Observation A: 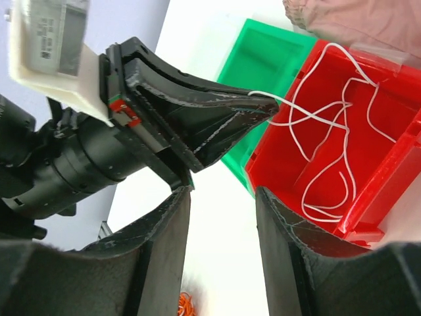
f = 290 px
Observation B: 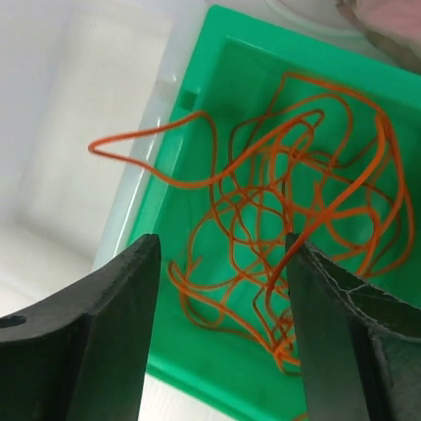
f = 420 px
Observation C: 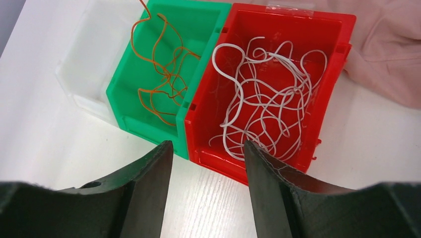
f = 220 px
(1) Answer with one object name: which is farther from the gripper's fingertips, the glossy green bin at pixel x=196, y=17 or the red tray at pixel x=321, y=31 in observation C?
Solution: the glossy green bin
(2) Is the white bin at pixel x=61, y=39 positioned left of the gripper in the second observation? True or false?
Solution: true
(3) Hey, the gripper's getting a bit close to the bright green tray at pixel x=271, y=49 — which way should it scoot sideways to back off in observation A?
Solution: left
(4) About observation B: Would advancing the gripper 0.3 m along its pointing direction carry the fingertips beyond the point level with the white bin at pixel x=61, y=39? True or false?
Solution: true
